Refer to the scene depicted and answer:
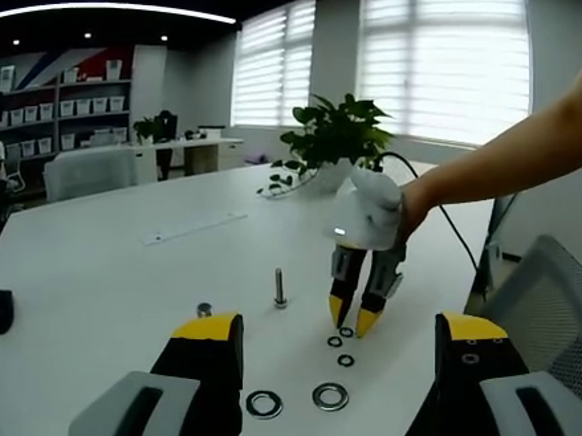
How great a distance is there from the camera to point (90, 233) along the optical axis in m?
0.577

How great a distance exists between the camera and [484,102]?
68.98 inches

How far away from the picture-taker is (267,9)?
323.1cm

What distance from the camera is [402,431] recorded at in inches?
7.43

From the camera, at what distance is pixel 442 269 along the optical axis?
1.542ft

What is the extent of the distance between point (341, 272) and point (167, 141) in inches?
134.92

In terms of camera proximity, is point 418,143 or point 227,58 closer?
point 418,143

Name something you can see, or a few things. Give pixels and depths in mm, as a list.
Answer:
- potted plant (337, 129): 964 mm

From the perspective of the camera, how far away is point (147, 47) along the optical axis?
3978 mm

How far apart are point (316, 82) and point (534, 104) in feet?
7.429

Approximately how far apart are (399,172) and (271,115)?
270.1 centimetres

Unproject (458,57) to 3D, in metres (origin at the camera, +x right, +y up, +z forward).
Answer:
(1.393, 1.365, 1.792)

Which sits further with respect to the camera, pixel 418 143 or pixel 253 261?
pixel 418 143

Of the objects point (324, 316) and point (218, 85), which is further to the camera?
point (218, 85)

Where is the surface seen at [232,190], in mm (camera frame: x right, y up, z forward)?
(-214, 99, 1007)

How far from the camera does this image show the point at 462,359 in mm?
69

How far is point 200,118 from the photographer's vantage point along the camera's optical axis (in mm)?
4896

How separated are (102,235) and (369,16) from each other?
2.969m
